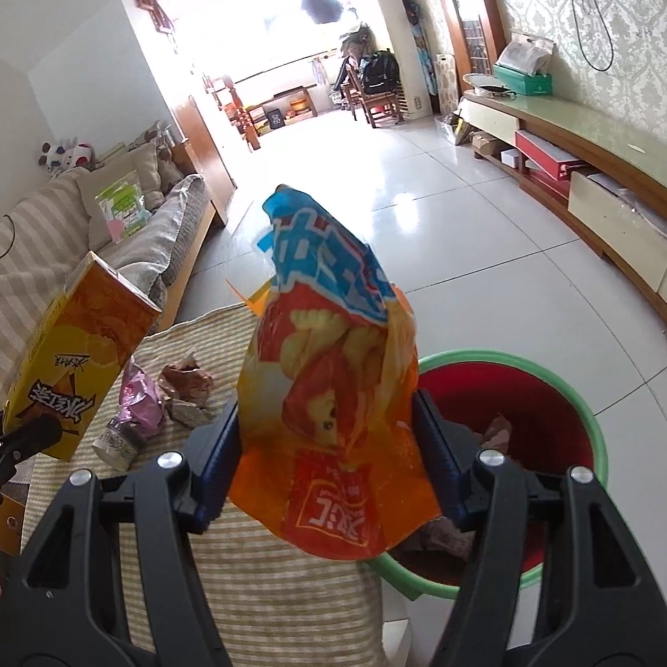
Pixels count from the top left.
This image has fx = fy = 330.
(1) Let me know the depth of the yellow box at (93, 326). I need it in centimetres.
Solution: Roughly 14.9 centimetres.
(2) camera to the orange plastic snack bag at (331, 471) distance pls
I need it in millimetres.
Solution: Roughly 96 millimetres.
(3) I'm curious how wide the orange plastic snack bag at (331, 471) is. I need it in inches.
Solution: Roughly 2.2 inches.
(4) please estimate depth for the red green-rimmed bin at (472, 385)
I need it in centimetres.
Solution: Roughly 33.2 centimetres.
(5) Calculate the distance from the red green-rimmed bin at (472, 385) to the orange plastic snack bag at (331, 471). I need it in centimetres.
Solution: Roughly 28.5 centimetres.
